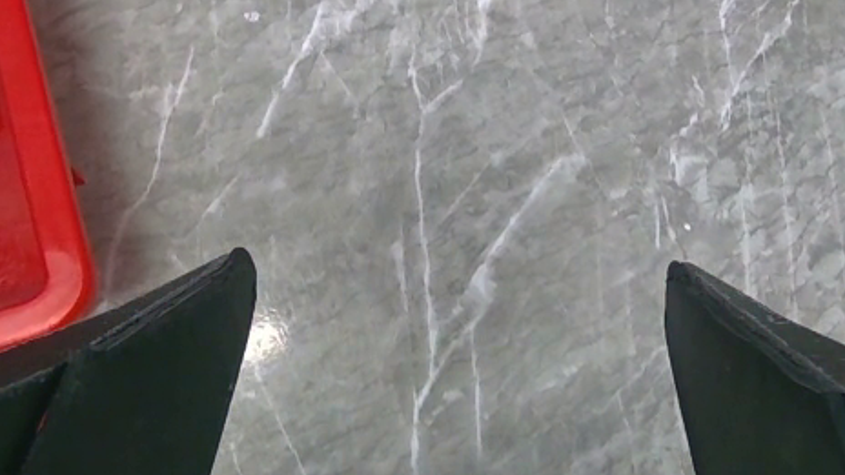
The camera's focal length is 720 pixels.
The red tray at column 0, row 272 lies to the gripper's left.
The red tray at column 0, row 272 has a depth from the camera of 0.300 meters.
